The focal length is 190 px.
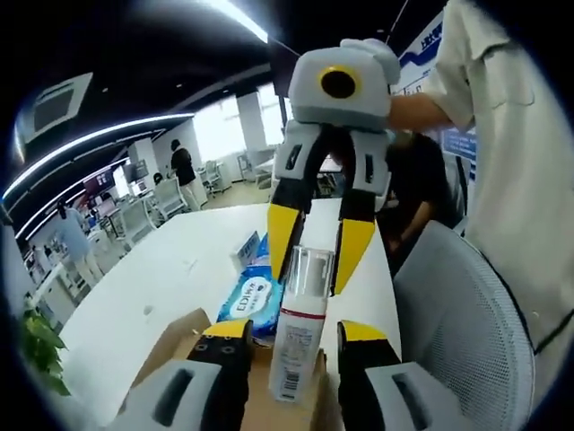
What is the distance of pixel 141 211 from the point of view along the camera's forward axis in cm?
176.5

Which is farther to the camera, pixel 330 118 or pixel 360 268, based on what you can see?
pixel 360 268

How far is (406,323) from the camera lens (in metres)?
0.279

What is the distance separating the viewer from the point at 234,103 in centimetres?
378.6

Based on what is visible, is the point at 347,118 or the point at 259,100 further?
the point at 259,100

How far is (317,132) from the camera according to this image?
13.1 cm

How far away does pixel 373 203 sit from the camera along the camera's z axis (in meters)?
0.115

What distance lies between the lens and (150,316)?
1.169 feet

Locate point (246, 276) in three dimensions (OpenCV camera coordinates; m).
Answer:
(-0.112, 0.094, 0.408)

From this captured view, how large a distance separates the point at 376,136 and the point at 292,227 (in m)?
0.099

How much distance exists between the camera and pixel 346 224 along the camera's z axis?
0.113m

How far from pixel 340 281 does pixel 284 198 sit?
0.206ft

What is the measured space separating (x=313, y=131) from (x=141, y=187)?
12.567ft

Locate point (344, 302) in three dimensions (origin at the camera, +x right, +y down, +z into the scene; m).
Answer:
(0.096, 0.133, 0.347)

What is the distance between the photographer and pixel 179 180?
112.15 inches

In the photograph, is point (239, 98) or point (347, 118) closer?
point (347, 118)

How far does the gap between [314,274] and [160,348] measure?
359 mm

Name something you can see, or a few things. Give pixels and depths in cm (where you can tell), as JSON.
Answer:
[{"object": "bottle", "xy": [299, 337], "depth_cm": 10.2}, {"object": "mesh chair", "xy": [458, 332]}]
